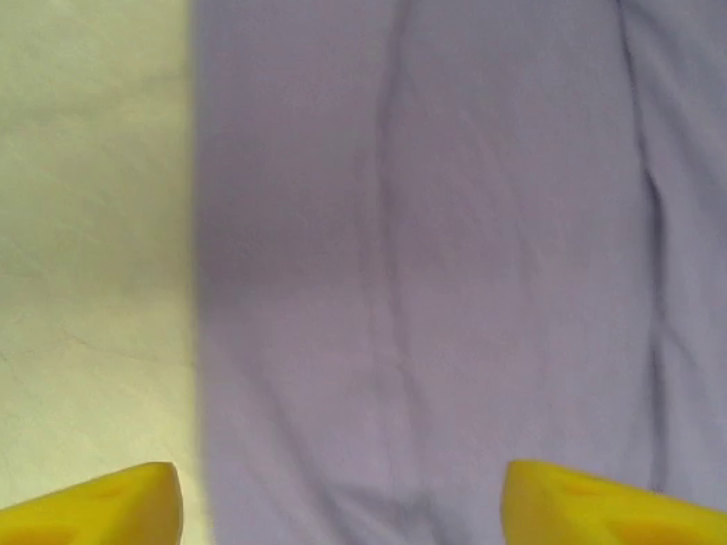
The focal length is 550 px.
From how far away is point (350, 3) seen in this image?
285mm

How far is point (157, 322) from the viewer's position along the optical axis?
258 millimetres

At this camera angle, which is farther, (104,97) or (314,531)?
(104,97)

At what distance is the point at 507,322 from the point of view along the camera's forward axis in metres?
0.263

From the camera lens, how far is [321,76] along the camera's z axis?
0.278 metres

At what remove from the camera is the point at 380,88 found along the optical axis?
278 millimetres

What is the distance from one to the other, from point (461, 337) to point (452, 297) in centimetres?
2.0

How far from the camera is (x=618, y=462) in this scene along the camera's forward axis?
25.5 cm

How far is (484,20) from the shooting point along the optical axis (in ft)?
0.937

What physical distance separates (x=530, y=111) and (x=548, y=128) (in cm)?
1.2

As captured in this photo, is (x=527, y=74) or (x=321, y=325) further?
(x=527, y=74)

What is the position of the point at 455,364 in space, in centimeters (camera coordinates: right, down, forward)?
(4.3, 4.3, 25.9)

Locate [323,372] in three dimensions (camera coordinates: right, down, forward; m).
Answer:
(-0.019, 0.047, 0.256)

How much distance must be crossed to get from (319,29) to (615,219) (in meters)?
0.177

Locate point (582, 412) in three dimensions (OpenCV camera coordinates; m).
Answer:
(0.102, 0.066, 0.258)

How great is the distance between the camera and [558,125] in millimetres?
278

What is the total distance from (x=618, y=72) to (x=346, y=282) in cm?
17.5

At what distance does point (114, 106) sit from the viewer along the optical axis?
27.4cm

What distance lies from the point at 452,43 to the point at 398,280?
0.126m

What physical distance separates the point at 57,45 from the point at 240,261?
15.3 cm

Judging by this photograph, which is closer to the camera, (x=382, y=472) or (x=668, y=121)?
(x=382, y=472)
